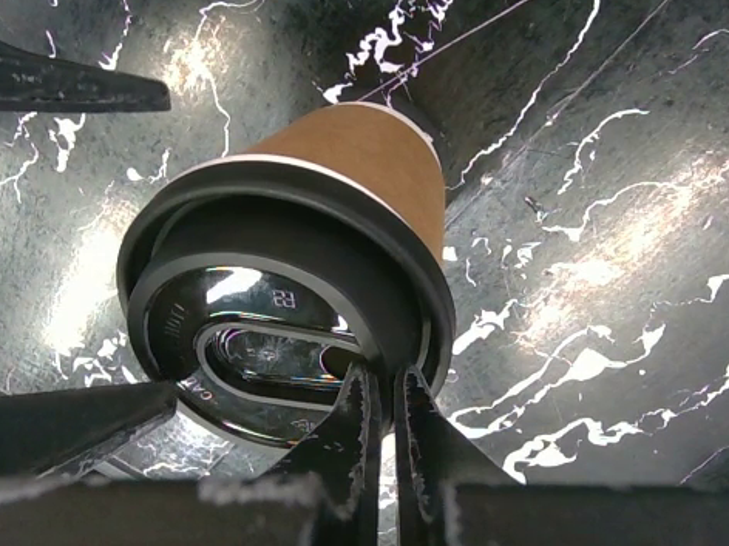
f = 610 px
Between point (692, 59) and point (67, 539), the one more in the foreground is point (67, 539).
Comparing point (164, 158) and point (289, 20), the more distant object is point (164, 158).
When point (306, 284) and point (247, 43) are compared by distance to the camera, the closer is point (306, 284).
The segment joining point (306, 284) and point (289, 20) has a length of 12.4 cm.
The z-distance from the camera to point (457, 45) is 20.2 cm.
